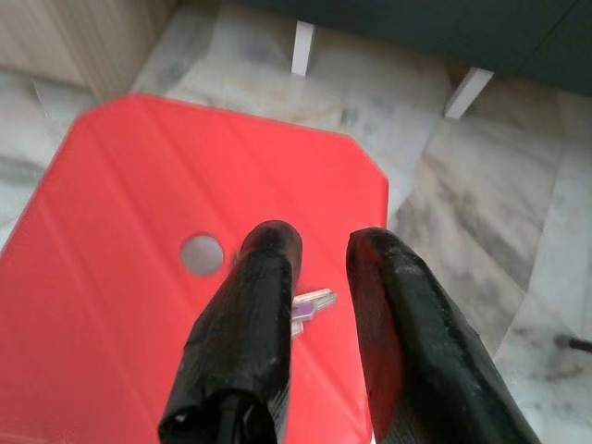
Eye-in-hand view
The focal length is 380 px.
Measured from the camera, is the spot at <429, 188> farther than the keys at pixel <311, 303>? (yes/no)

yes

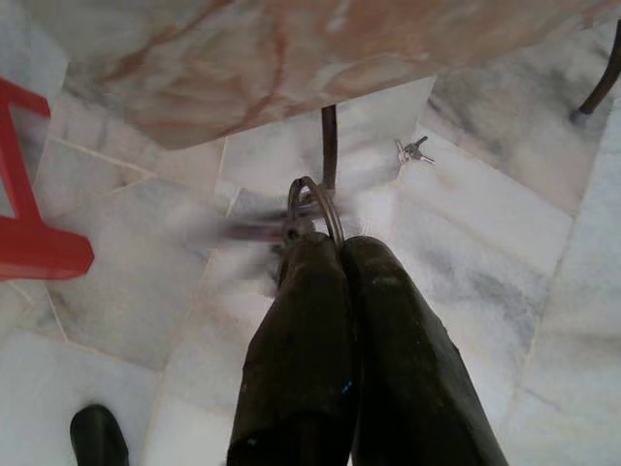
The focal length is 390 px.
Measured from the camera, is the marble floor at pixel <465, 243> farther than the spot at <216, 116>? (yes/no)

yes

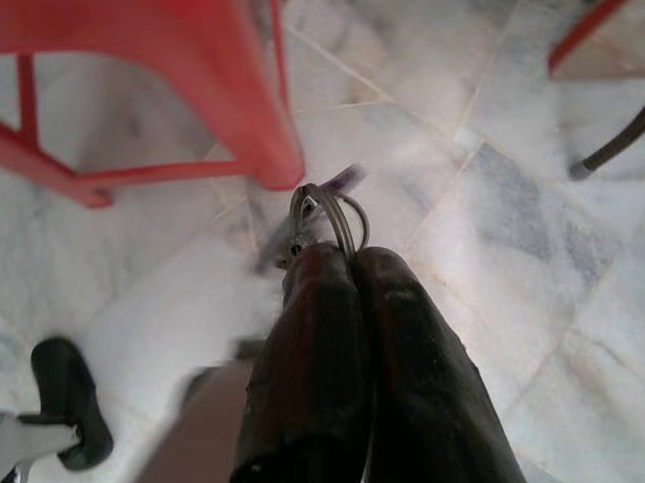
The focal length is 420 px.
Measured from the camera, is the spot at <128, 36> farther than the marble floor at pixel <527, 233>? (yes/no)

no

